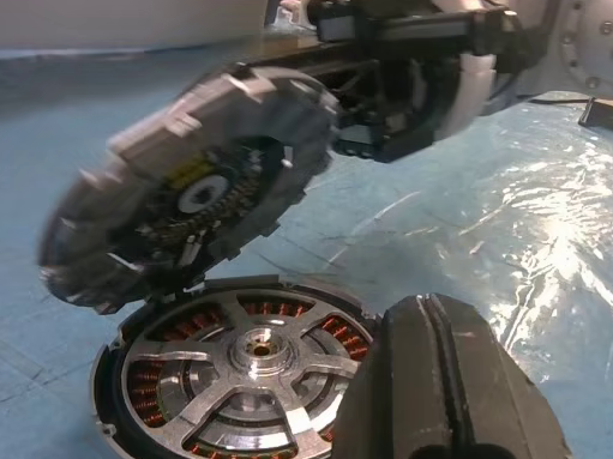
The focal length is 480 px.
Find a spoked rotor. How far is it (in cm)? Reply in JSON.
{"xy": [260, 357], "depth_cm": 14.4}
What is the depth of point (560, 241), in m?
0.319
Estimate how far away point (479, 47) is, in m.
0.156
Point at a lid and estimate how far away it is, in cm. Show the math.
Location: (188, 194)
Edges: (46, 283), (329, 93)
Apparent size = √((329 - 46)² + (283 - 93)²) = 341 px
Physical size ≈ 8.9 cm
Depth = focal length × physical size / apparent size = 480 × 8.9 / 341 = 12.5 cm
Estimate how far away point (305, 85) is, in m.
0.123
